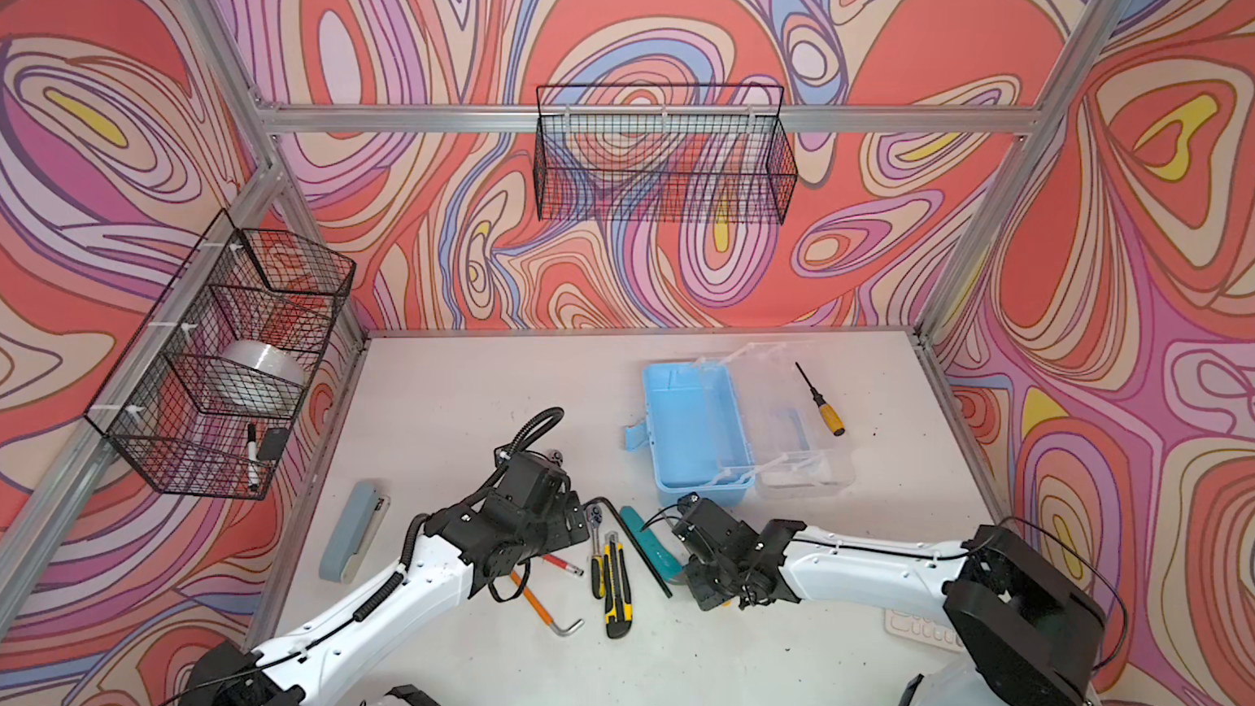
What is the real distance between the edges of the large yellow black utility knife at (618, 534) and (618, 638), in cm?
15.3
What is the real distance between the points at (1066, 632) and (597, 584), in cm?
57.4
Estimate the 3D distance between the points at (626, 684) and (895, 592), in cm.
43.1
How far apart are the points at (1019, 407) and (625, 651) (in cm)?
76.4
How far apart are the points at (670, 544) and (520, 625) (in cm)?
25.6
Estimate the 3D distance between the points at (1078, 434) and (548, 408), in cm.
77.5
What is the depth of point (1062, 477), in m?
0.909
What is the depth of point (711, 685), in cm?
80.9
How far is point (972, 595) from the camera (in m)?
0.459
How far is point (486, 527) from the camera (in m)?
0.589
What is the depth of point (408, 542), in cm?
54.2
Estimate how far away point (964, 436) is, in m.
1.138
